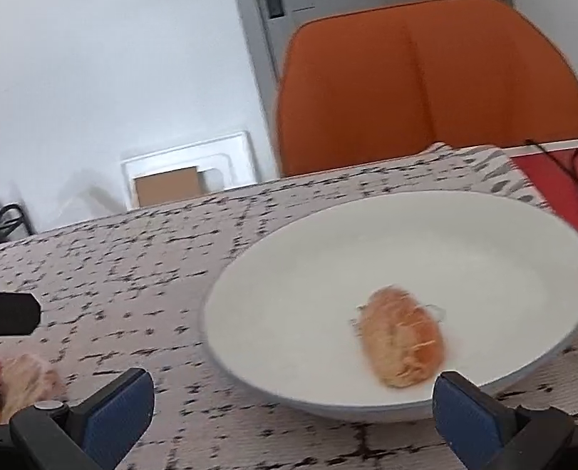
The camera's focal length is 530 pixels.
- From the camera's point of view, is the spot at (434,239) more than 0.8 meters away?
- No
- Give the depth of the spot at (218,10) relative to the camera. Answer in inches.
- About 64 inches
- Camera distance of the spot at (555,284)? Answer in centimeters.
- About 25 centimeters
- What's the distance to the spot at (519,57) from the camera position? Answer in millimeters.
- About 734 millimeters
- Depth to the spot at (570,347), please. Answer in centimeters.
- About 23 centimeters
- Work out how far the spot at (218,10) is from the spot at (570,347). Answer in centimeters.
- About 164 centimeters
